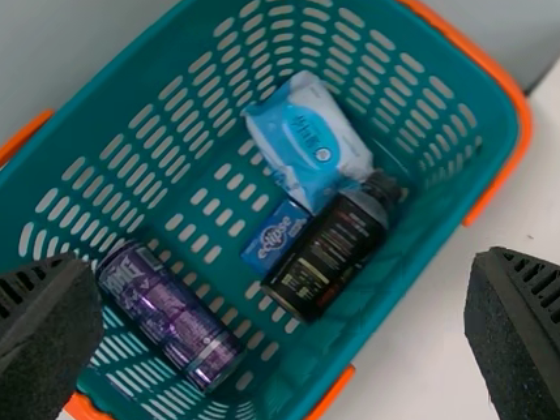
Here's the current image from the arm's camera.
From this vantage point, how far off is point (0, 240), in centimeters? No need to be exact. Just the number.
37
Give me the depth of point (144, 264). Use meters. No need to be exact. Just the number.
0.48
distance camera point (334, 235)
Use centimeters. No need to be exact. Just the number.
47
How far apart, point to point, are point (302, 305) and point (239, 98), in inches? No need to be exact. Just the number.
9
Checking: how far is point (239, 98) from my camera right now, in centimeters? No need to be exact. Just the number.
53
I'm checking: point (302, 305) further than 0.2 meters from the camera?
Yes.
